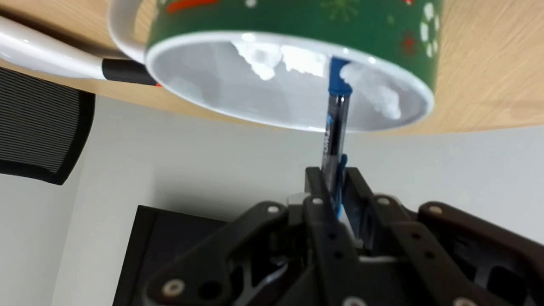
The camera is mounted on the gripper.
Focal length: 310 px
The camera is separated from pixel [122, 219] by 1.53 m.
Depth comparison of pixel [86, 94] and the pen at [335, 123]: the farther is pixel [86, 94].
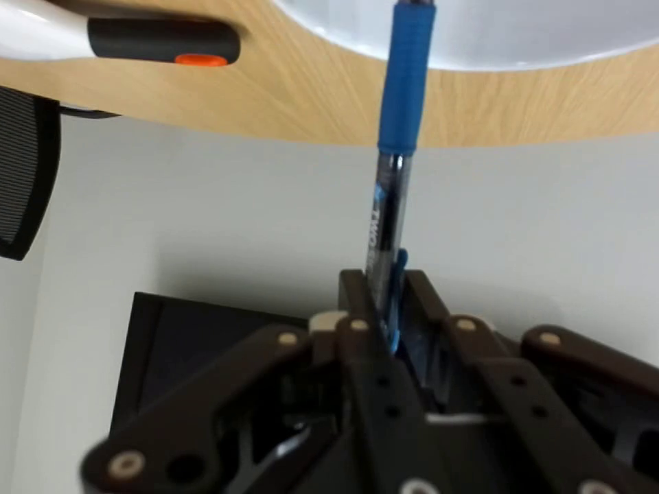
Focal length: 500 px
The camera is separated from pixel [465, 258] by 1.27 m.
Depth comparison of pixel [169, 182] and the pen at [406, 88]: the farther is pixel [169, 182].
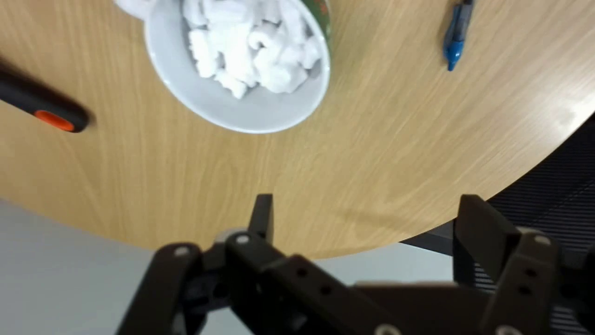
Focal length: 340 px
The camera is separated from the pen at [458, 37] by 0.27 m.
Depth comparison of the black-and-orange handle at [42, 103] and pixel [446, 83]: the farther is the black-and-orange handle at [42, 103].
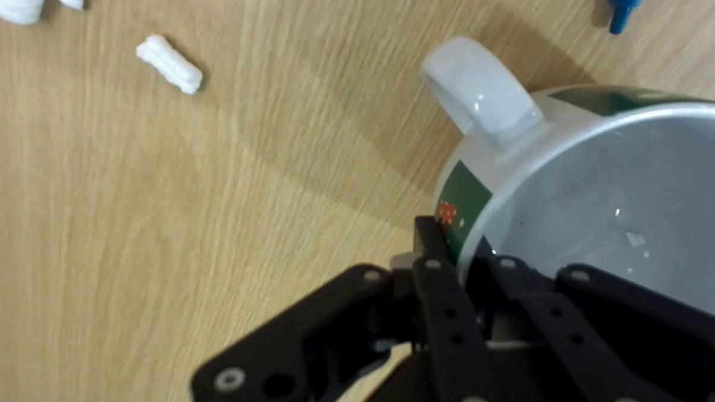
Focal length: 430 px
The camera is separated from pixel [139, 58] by 0.22 m.
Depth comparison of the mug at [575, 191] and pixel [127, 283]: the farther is pixel [127, 283].
